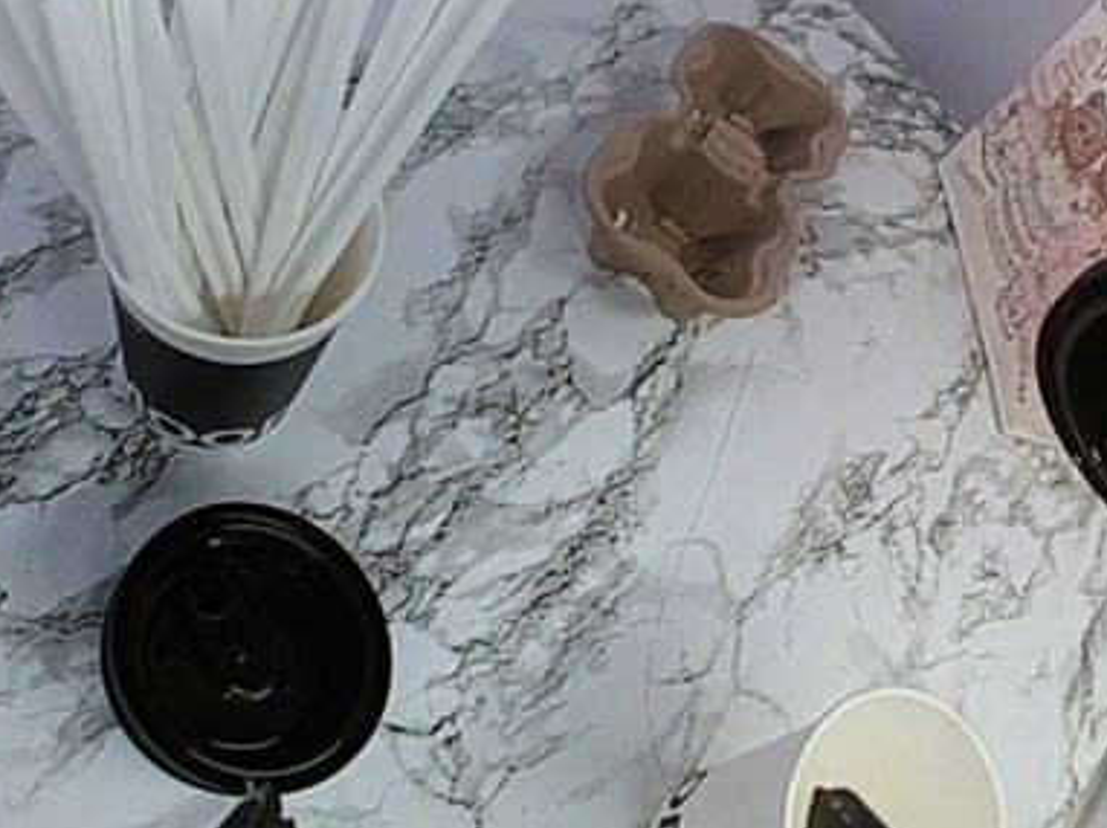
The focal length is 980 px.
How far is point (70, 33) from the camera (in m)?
0.172
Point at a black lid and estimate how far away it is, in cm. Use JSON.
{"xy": [247, 649], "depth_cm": 28.7}
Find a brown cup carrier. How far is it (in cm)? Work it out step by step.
Position in the image: (691, 189)
Opposite edges: (639, 119), (795, 235)
Apparent span = √((795 − 639)² + (235 − 119)²) = 194 px
Actual span ≈ 9.4 cm
Depth = focal length × actual span / apparent span = 980 × 9.4 / 194 = 47.5 cm
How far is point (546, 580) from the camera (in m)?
0.372
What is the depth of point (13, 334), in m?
0.337
